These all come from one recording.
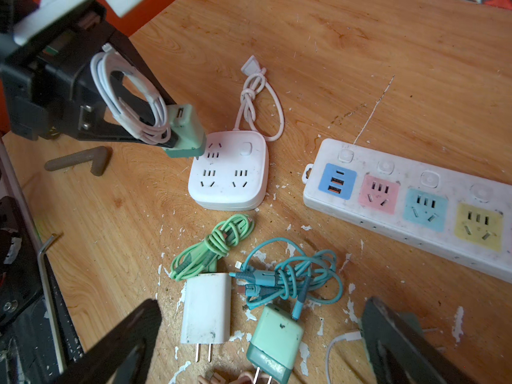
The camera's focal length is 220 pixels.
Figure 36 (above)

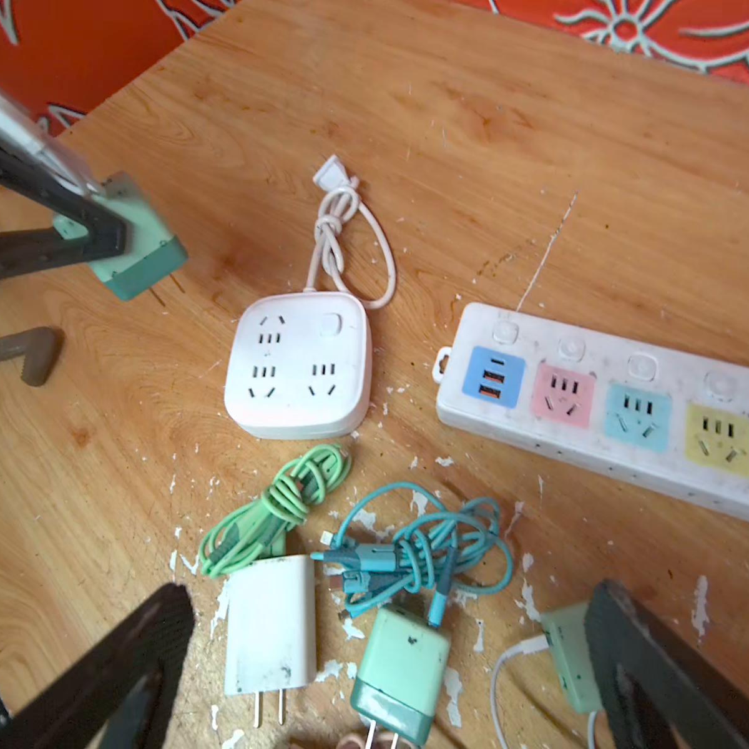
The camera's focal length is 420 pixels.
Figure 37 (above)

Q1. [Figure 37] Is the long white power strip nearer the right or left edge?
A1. right

